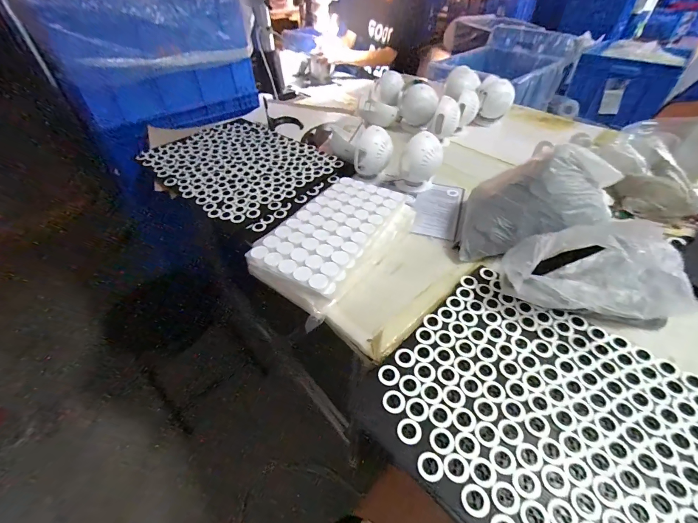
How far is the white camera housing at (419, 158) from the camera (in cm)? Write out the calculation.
Edges: (433, 134), (404, 192)
Real span ≈ 15.6 cm
Apparent span = √((433 − 404)² + (192 − 134)²) = 65 px
Focal length ≈ 320 px
Depth = focal length × real span / apparent span = 320 × 15.6 / 65 = 76.8 cm
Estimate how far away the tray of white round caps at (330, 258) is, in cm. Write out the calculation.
Edges: (384, 188), (279, 293)
Real span ≈ 28.4 cm
Apparent span = √((384 − 279)² + (293 − 188)²) = 148 px
Depth = focal length × real span / apparent span = 320 × 28.4 / 148 = 61.4 cm
